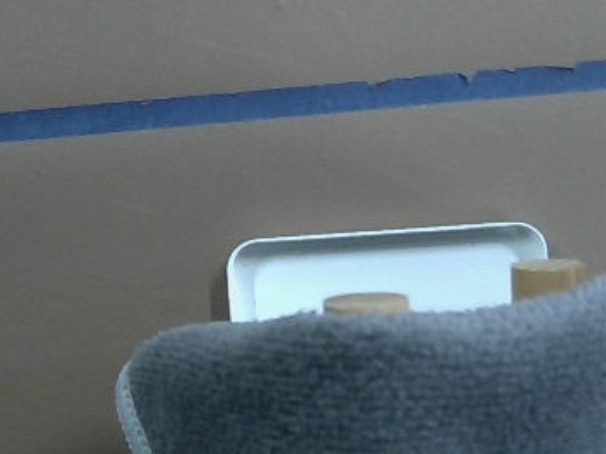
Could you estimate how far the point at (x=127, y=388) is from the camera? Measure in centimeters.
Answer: About 17.4 cm.
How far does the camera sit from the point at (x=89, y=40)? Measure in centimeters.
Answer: That's 27.1 cm.
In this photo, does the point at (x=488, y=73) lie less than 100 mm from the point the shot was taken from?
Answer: No
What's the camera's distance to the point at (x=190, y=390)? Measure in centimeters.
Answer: The depth is 15.9 cm.
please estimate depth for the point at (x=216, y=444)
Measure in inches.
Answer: Approximately 6.1 in.
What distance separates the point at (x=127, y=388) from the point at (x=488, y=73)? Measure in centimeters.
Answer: 16.4 cm or so.
